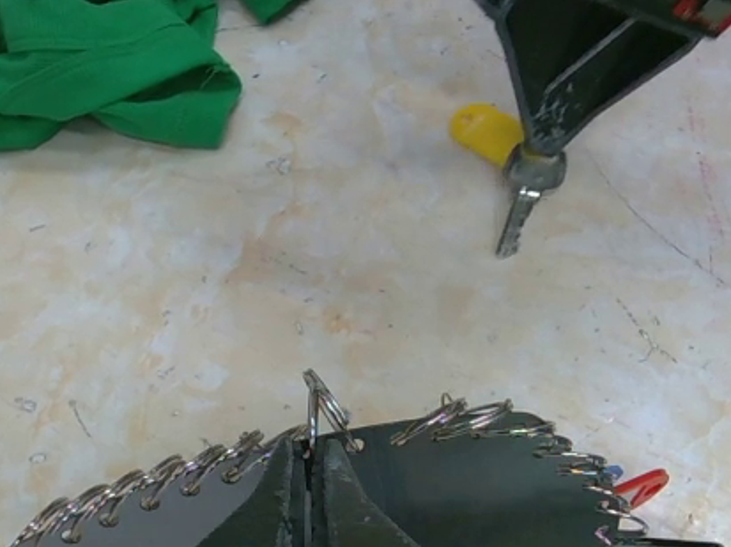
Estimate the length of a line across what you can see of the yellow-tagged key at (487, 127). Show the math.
True size ≈ 2.2 cm
Endpoints: (474, 152), (498, 110)
Size in pixels = √((498 - 474)² + (152 - 110)²) = 48 px
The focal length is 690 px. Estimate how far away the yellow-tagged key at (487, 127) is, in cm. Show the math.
Distance = focal length · true size / size in pixels = 690 · 2.2 / 48 = 31.6 cm
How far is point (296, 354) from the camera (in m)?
0.276
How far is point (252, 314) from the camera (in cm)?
28.7
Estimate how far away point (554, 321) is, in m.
0.268
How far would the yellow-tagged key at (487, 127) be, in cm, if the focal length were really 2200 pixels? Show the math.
Distance = focal length · true size / size in pixels = 2200 · 2.2 / 48 = 100.8 cm
